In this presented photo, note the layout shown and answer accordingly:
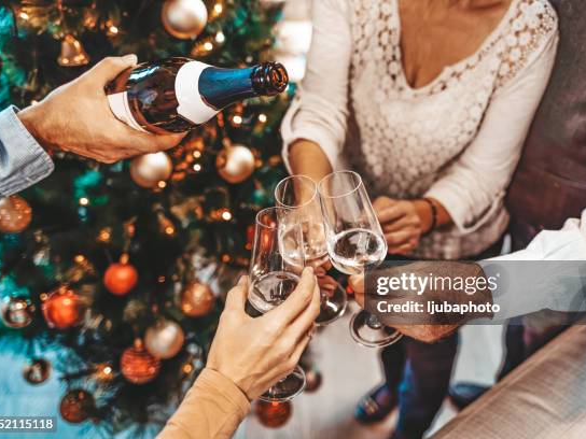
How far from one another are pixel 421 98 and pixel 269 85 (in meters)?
0.51

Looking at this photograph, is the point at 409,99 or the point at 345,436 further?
the point at 345,436

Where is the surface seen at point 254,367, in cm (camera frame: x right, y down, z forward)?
(-5, 21, 73)

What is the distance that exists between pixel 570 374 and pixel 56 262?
3.84ft

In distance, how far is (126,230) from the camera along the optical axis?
1265 millimetres

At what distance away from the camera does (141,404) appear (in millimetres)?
1528

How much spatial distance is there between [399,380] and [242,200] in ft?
2.57

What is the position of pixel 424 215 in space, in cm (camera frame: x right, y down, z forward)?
(31, -1, 121)

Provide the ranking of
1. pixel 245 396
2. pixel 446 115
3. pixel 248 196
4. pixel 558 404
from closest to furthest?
pixel 245 396 < pixel 558 404 < pixel 446 115 < pixel 248 196

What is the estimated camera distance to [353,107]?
1.28m

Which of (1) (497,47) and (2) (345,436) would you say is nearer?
(1) (497,47)

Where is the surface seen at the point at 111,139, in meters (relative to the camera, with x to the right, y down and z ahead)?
(-0.29, -0.13, 0.82)

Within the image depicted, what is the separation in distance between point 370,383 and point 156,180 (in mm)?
1009

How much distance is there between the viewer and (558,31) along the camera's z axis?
1038 millimetres

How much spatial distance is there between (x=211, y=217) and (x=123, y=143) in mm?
537

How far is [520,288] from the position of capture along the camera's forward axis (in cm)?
96

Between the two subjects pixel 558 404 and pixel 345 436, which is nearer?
pixel 558 404

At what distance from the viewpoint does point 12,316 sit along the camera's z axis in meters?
1.30

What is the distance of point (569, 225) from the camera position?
97cm

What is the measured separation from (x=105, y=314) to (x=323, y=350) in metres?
0.77

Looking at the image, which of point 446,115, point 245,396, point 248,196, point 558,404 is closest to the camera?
point 245,396

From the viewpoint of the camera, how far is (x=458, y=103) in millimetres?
1140

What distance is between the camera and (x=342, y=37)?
1.17 metres
